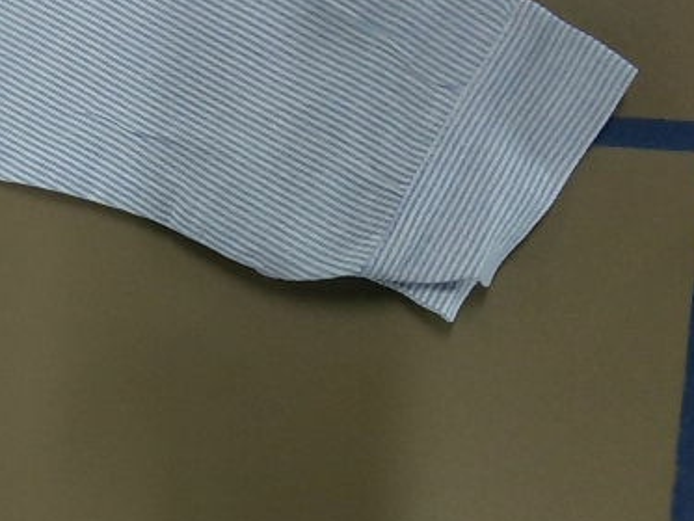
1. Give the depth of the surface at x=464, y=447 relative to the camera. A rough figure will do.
12 inches
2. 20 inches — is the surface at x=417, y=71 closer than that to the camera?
yep
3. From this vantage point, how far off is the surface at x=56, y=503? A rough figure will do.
12 inches
